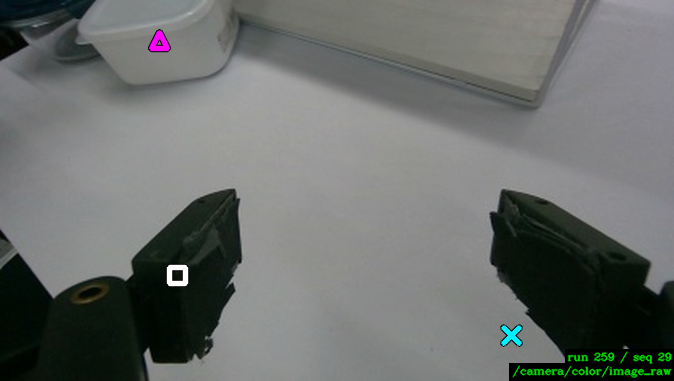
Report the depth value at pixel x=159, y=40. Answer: 29.7 centimetres
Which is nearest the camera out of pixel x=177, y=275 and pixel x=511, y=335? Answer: pixel x=177, y=275
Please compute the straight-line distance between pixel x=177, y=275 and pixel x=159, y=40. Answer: 30.1 centimetres
